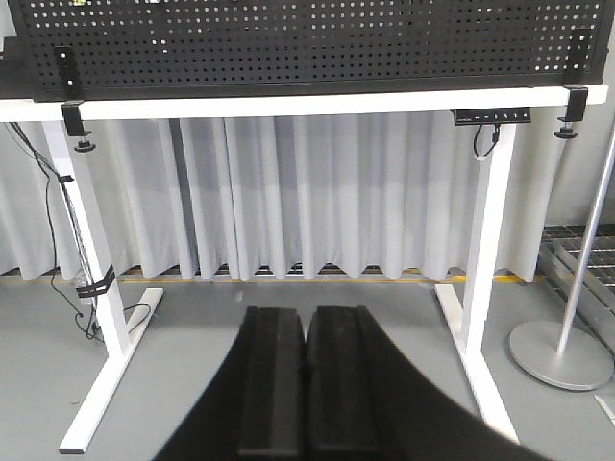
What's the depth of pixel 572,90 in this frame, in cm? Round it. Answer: Roughly 81 centimeters from the viewpoint.
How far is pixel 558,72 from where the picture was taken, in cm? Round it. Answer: It's roughly 83 centimeters from the lens.
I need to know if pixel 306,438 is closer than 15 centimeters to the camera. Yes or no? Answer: Yes.
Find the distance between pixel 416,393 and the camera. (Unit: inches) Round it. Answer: Approximately 3 inches.
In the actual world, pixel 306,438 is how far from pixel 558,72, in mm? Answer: I'd say 917 millimeters.
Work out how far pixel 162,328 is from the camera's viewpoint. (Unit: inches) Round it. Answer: Pixel 162,328 sits about 64 inches away.
